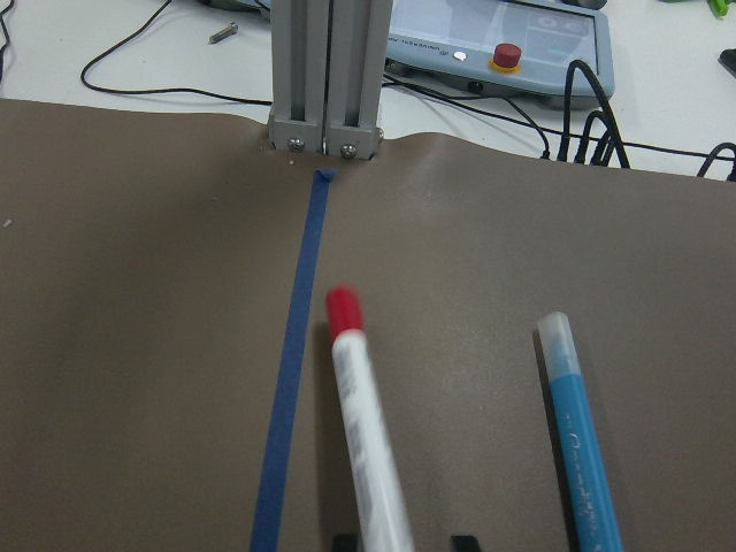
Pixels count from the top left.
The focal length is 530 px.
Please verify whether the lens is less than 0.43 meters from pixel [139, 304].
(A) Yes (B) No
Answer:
(A)
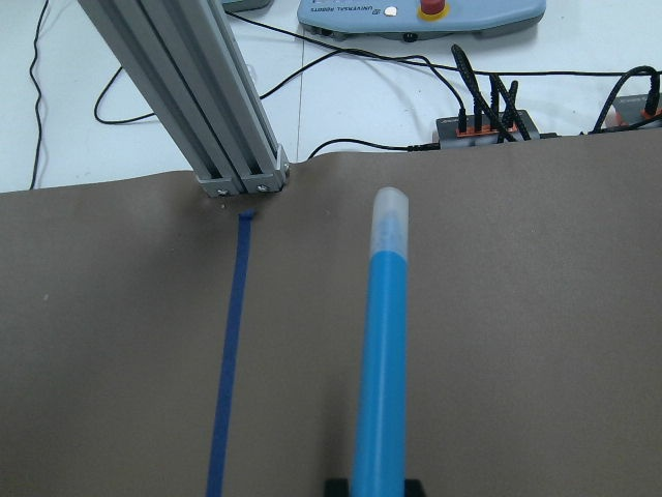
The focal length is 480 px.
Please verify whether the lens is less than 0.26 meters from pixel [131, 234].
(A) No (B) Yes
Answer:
(A)
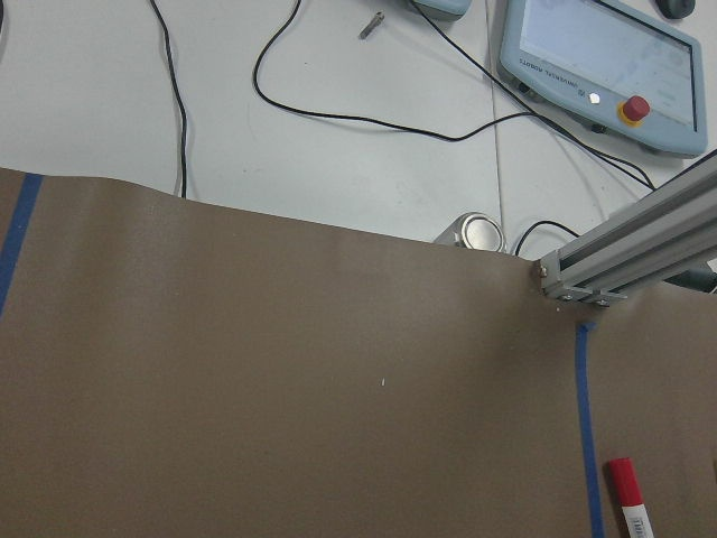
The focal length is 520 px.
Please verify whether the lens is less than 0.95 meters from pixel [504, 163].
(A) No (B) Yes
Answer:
(B)
